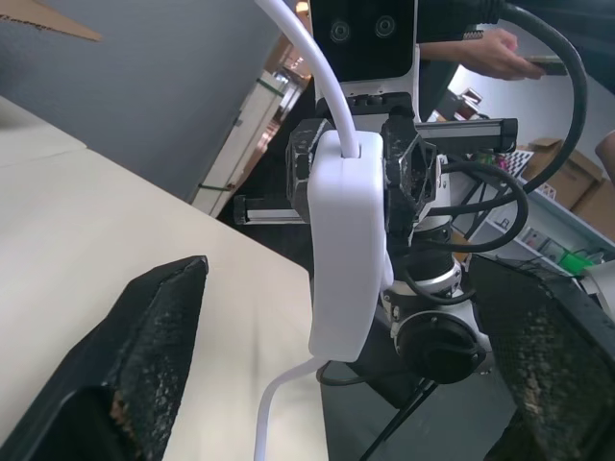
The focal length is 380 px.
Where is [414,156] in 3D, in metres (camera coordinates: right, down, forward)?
(0.027, -0.020, 0.097)

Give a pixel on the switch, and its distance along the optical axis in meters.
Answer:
(341, 240), 0.075 meters

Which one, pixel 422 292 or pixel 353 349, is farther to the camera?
pixel 422 292

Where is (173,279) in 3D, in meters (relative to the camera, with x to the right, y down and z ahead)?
(-0.028, 0.010, 0.079)

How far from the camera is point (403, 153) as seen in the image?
9.2 centimetres

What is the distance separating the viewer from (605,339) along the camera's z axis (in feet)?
0.200

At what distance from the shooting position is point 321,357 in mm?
99

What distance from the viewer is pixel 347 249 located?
0.076 meters

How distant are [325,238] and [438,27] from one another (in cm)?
12.6

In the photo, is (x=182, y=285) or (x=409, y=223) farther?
(x=409, y=223)

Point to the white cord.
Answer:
(305,53)

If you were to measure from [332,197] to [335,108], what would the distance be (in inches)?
0.84

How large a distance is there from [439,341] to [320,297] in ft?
0.865

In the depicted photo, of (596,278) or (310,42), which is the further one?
(596,278)

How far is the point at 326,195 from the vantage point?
0.236 feet

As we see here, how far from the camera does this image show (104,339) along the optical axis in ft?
0.203

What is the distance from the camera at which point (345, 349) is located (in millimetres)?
94

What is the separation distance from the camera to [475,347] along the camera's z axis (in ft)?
1.008

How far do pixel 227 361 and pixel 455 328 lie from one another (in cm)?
19.8
